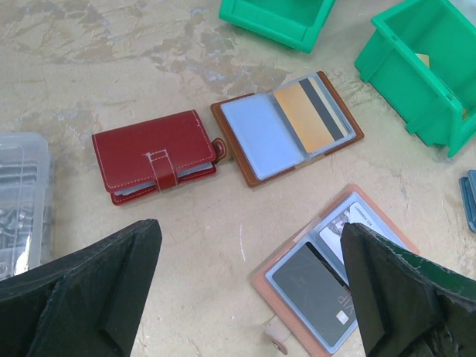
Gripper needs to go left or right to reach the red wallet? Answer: Left.
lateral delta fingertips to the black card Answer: 1.8 inches to the right.
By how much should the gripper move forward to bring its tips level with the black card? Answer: 2.3 inches.
